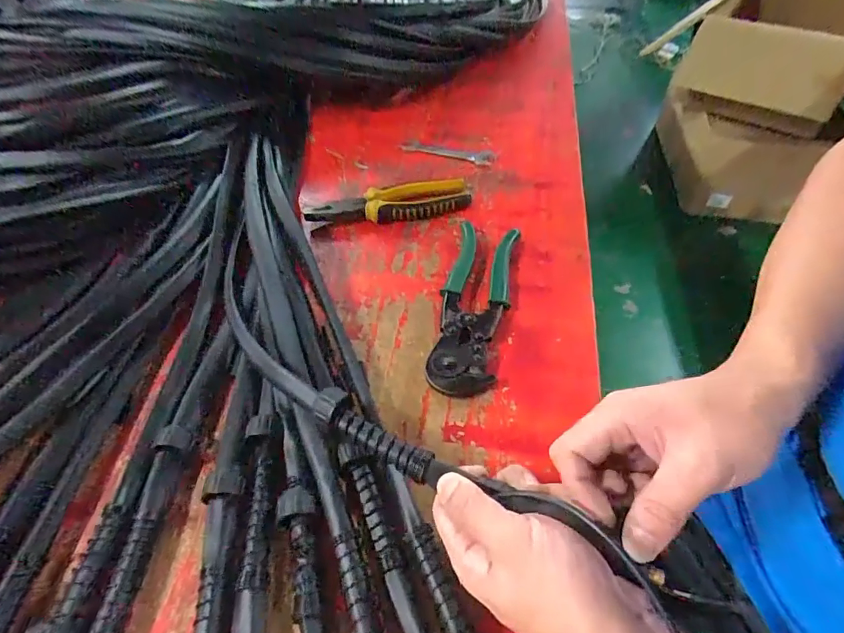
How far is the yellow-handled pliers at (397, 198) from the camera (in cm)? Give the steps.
Edge pixels: (302, 215), (471, 194)
Physical size across the view ≈ 21.0 cm
Size in pixels = √((471 − 302)² + (215 − 194)²) = 170 px
Focal length ≈ 450 px
Distance from the camera = focal length × physical size ÷ size in pixels = 450 × 21.0 ÷ 170 = 55.6 cm
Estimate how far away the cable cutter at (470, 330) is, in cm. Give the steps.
Edge pixels: (471, 223), (439, 392)
Physical size across the view ≈ 17.3 cm
Size in pixels = √((471 − 439)² + (392 − 223)²) = 172 px
Distance from the camera = focal length × physical size ÷ size in pixels = 450 × 17.3 ÷ 172 = 45.3 cm
